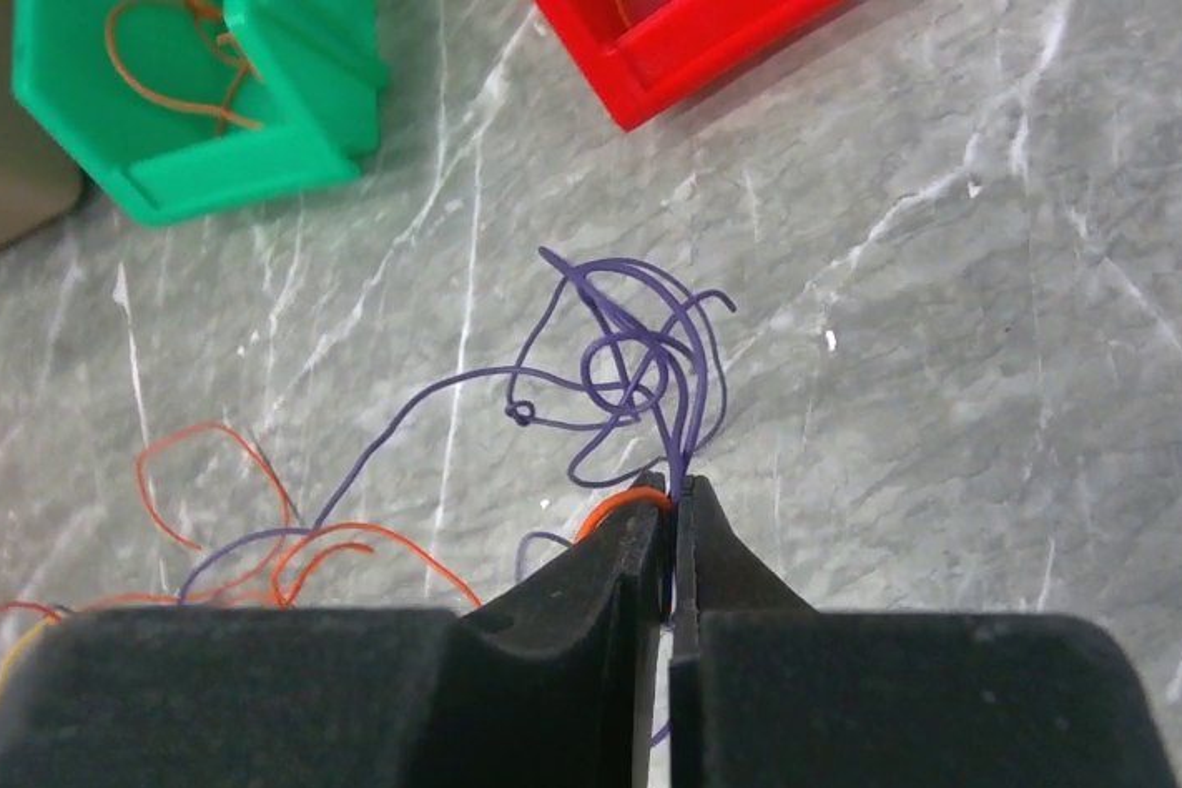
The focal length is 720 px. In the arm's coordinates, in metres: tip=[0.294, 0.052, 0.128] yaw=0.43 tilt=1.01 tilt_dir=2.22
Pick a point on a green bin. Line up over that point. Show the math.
Green bin: pixel (180, 173)
Where the gripper would land: (791, 480)
Error right in the image ≈ -0.252 m
Error up in the image ≈ 0.129 m
Image right, in the arm's axes = (cos(yaw), sin(yaw)) = (cos(0.43), sin(0.43)) = (0.909, 0.417)
Image up, in the arm's axes = (-sin(yaw), cos(yaw)) = (-0.417, 0.909)
Move = error right * image right + error up * image up = -0.252 * (0.909, 0.417) + 0.129 * (-0.417, 0.909) = (-0.283, 0.012) m
Target = tip + move = (0.294, 0.052) + (-0.283, 0.012) = (0.011, 0.064) m
Distance to move = sqrt((-0.283)^2 + 0.012^2) = 0.283 m
Lined up to begin with (within 0.02 m)? 0.283 >= 0.02, so no
